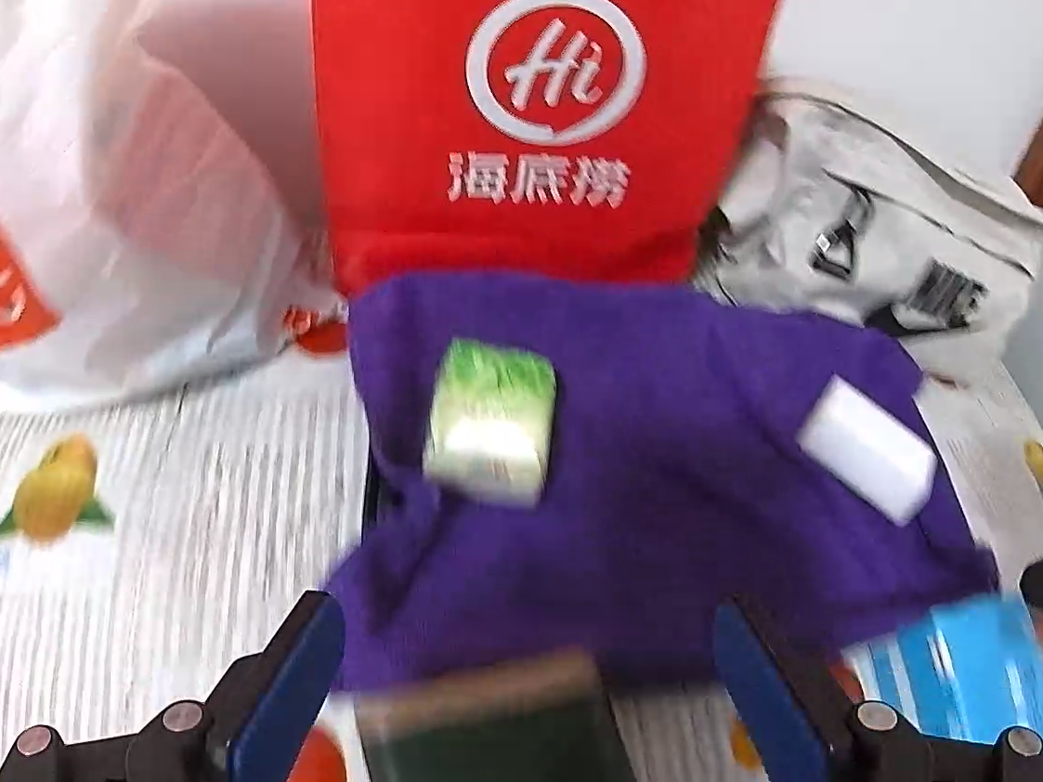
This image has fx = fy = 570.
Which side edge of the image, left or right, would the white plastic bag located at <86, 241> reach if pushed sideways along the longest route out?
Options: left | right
right
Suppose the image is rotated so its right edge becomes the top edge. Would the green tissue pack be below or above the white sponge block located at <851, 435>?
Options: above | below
below
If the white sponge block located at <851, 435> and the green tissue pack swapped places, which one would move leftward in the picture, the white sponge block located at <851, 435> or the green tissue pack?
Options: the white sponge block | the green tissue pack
the white sponge block
